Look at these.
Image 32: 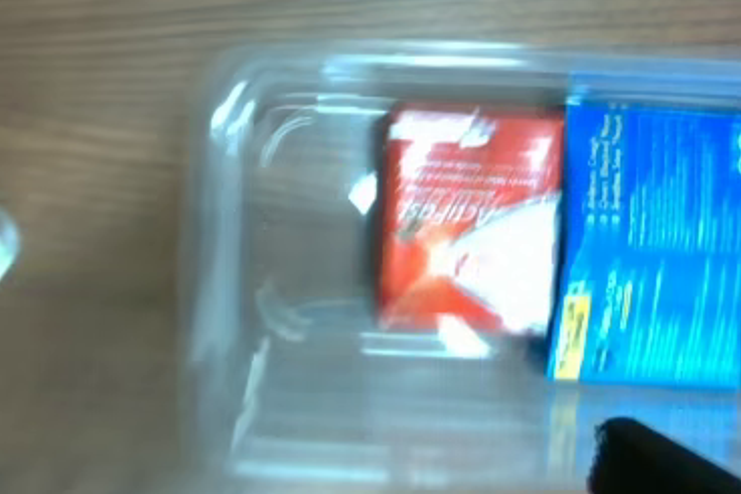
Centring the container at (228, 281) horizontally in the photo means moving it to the right.
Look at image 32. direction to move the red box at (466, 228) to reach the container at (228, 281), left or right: left
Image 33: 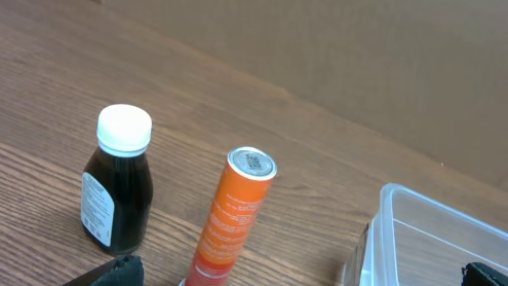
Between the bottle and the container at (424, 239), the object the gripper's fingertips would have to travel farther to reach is the container.
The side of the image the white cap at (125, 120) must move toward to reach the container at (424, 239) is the right.
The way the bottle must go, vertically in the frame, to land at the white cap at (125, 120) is up.
